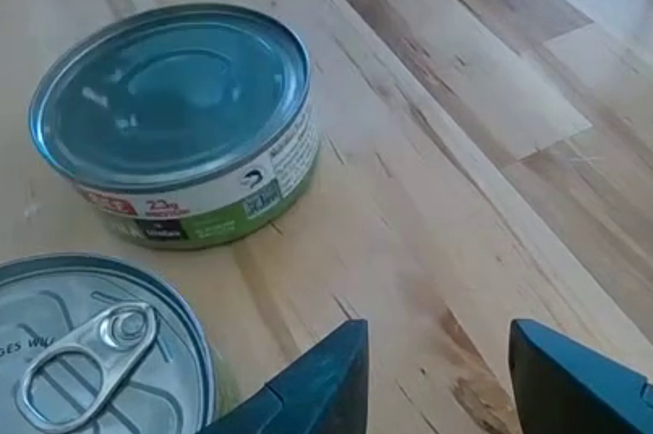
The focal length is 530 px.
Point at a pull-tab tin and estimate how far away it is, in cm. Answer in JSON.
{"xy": [115, 339], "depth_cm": 12.0}
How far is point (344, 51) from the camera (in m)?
0.224
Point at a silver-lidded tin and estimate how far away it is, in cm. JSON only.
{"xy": [172, 127], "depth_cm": 15.6}
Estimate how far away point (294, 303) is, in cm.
15.9
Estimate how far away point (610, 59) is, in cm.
21.8
